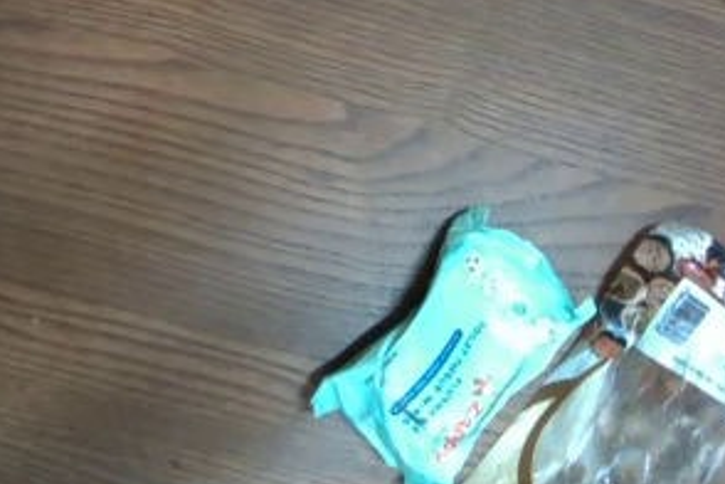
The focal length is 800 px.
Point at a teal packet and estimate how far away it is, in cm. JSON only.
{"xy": [430, 381], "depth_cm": 35.4}
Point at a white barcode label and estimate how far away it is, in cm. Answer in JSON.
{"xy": [696, 339], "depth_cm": 35.9}
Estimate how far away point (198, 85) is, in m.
0.383
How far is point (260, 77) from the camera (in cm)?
38.5
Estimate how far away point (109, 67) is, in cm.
38.0
